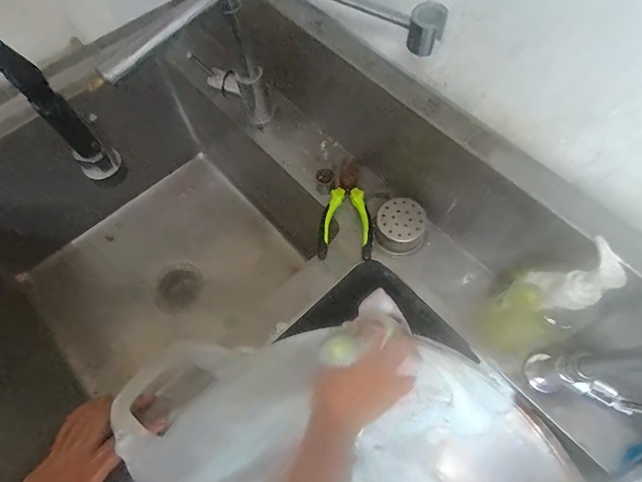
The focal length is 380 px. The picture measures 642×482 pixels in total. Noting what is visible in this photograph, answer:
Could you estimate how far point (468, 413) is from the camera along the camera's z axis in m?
0.502

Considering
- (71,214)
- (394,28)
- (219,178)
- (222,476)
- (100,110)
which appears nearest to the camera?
(394,28)

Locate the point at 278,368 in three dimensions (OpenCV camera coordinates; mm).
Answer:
(-55, 165, 495)

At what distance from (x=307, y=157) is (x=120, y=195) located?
1.817ft

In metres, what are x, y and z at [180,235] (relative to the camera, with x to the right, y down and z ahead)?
(-0.347, -0.013, 0.938)

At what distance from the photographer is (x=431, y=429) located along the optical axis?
524 millimetres

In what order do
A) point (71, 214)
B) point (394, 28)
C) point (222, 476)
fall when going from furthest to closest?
point (71, 214), point (222, 476), point (394, 28)

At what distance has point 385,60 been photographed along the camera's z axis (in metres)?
0.421

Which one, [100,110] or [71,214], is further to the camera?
[71,214]

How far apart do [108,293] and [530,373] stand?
2.752ft

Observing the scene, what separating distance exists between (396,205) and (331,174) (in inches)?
4.09

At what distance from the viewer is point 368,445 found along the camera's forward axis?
54.0 cm

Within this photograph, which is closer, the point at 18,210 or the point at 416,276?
the point at 416,276

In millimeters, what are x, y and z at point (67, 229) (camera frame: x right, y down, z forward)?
(-571, -26, 856)

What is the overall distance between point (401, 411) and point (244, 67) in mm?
531

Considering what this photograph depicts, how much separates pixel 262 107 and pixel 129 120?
1.071 ft

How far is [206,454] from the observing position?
0.454 meters

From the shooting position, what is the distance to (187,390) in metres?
0.470

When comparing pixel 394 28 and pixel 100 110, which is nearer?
pixel 394 28

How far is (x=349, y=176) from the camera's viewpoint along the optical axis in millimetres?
573

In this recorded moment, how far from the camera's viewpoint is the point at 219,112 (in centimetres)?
90.2

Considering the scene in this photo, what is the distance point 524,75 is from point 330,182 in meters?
0.272

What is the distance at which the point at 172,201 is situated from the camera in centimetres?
95.1
